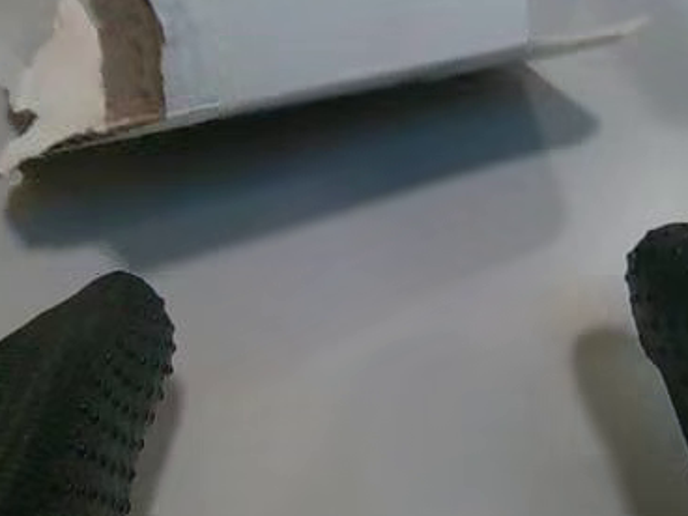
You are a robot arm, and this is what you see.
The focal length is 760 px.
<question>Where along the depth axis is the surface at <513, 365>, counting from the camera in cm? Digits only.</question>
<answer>12.0</answer>
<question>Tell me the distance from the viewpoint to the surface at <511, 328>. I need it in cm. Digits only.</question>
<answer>12.5</answer>
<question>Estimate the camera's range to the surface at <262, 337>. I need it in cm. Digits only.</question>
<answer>12.4</answer>
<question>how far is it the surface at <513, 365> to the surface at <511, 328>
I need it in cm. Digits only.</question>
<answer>0.7</answer>
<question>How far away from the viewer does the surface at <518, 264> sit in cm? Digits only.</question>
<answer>13.5</answer>
